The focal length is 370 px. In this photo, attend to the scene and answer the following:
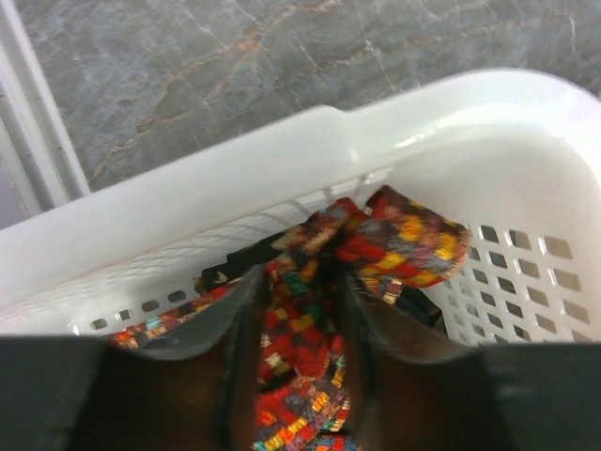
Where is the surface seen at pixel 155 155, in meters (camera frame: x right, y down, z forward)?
(-0.077, -0.037, 0.188)

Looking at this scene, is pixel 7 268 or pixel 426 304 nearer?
pixel 7 268

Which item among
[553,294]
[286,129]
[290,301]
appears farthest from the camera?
[290,301]

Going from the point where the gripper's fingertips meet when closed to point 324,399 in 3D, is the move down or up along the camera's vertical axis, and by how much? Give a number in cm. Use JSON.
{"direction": "down", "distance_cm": 4.9}

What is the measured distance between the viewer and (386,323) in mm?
87

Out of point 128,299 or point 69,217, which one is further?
point 128,299

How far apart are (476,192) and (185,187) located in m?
0.081

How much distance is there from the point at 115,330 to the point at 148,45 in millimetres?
148

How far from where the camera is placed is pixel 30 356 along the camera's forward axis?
0.034m

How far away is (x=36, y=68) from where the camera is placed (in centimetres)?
18.1

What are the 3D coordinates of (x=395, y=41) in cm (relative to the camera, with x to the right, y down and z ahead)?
(4.4, -9.0, 17.8)

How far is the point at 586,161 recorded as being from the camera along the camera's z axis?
0.270 ft

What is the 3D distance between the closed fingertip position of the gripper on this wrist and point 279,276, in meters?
0.017

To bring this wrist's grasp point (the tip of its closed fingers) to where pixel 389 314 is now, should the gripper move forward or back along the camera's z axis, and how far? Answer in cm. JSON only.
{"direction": "back", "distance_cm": 5.6}

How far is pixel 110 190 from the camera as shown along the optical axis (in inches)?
3.39

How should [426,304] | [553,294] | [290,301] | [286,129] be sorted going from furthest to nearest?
[426,304], [290,301], [553,294], [286,129]

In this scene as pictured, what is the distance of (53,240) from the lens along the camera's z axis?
0.088m

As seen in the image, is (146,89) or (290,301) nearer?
(290,301)

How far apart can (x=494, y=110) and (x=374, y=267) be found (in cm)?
6.0

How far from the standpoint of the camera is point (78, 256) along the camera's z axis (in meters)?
0.089

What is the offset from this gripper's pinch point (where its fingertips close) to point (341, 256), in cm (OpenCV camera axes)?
(1.4, -0.8, -2.1)

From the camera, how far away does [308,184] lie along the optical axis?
8.8 cm

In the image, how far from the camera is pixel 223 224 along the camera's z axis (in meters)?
0.094

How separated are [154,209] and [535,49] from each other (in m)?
0.193

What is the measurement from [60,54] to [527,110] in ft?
0.669

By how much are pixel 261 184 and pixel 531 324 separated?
107 millimetres

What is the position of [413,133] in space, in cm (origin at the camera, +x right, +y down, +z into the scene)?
(2.4, -2.1, 8.3)
